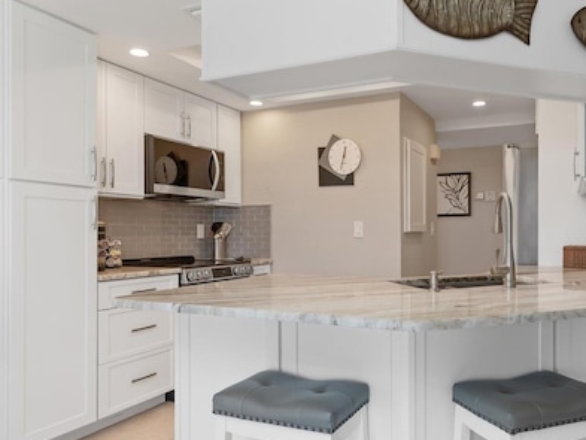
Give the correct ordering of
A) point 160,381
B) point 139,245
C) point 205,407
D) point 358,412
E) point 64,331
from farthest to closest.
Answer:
1. point 139,245
2. point 160,381
3. point 64,331
4. point 205,407
5. point 358,412

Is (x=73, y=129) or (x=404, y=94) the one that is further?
(x=404, y=94)

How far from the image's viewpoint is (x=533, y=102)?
168 inches

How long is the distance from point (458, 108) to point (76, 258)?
3.31 meters

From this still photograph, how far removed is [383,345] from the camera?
1754 millimetres

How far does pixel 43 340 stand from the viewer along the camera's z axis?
2.69 m

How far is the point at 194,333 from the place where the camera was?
7.00 ft

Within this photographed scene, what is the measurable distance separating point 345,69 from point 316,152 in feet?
7.48

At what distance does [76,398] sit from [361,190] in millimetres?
2385

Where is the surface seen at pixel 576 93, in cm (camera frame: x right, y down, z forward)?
(128, -57, 219)

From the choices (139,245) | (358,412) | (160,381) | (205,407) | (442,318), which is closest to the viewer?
(442,318)

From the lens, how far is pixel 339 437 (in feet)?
4.96

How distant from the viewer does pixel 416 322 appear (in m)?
1.28

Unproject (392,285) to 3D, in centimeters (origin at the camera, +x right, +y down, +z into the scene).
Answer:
(42, 27, 209)

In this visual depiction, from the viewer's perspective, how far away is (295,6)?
76.6 inches

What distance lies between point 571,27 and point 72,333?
2.76 meters

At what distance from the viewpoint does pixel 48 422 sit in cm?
269

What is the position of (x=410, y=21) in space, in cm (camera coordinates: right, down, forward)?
(41, -69, 176)

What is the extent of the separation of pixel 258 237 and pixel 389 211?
4.21ft

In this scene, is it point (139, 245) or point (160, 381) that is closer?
point (160, 381)

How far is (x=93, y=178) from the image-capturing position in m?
2.96

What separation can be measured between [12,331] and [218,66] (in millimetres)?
1584
